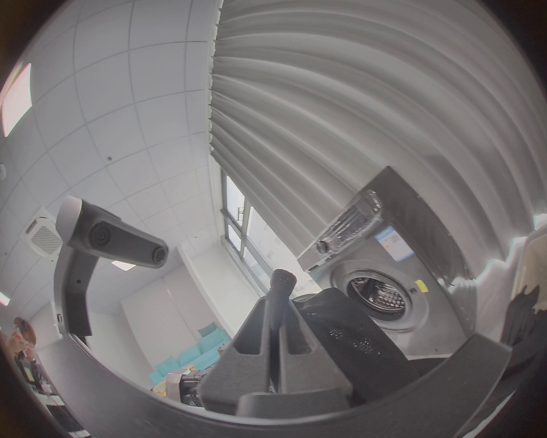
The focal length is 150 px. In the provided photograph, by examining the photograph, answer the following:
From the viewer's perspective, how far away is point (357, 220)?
42.2cm

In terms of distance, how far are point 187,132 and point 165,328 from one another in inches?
180.20

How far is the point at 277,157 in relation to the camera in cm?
117.1

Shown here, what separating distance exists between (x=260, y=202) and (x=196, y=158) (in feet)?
4.625

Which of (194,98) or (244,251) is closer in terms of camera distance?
(194,98)

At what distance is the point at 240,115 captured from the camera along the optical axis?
1.266m

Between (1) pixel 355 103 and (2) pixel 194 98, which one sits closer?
(1) pixel 355 103

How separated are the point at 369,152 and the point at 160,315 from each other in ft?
17.003

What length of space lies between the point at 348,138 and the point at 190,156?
2.182 m

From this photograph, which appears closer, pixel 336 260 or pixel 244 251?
pixel 336 260

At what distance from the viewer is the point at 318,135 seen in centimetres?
84.2

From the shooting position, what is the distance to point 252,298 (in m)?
3.786

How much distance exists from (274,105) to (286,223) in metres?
1.021

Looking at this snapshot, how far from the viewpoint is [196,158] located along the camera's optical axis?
2077mm

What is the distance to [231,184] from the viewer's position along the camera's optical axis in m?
2.685

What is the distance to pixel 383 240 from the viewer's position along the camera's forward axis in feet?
1.241

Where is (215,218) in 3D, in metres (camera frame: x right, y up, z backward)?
(-1.469, 0.010, -3.553)

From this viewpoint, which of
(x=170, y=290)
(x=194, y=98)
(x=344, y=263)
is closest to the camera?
(x=344, y=263)

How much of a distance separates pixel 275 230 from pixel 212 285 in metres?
3.247

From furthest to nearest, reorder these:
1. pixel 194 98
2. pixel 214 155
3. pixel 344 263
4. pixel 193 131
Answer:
pixel 214 155, pixel 193 131, pixel 194 98, pixel 344 263

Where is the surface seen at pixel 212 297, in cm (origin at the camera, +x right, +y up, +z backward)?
(-137.4, -175.5, -293.4)

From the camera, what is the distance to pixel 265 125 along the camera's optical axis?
3.709ft

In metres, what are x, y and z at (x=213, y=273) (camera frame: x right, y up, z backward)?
(-1.754, -1.579, -3.944)
